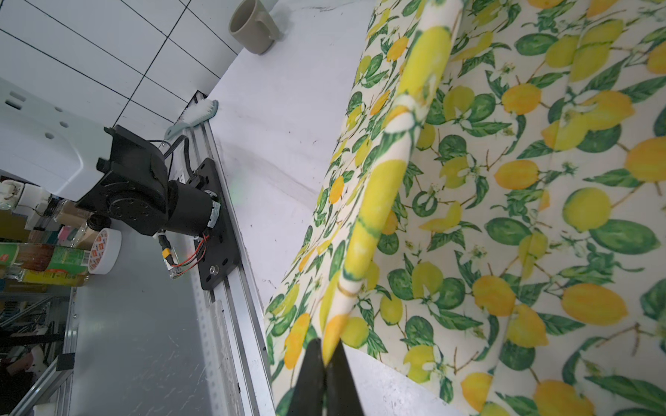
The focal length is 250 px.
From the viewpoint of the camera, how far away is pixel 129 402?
1.148ft

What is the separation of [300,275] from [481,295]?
12.8 cm

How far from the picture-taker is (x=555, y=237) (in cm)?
15.9

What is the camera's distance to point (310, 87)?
33.1cm

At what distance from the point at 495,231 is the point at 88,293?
0.767 meters

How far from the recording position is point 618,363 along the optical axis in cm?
13.2

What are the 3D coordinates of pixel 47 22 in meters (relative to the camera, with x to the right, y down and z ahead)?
(-0.428, -0.262, 0.359)

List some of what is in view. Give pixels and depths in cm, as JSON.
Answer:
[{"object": "brush", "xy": [193, 116], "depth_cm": 46.7}, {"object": "grey mug", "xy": [253, 25], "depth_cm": 37.2}, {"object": "lemon skirt", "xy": [558, 179], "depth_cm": 16.6}]

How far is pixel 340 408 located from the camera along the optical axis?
0.204 feet

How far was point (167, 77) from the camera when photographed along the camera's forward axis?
481 mm

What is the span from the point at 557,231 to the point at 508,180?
41 millimetres

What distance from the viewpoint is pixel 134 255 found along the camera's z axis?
0.472 metres

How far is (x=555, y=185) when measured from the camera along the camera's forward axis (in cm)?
16.6

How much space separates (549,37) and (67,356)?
0.850 meters

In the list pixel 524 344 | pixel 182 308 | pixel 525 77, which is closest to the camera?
pixel 524 344

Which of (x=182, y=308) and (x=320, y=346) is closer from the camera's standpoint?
(x=320, y=346)

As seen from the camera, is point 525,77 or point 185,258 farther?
point 185,258

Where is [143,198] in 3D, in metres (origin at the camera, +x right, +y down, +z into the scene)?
(-0.202, -0.010, 0.259)
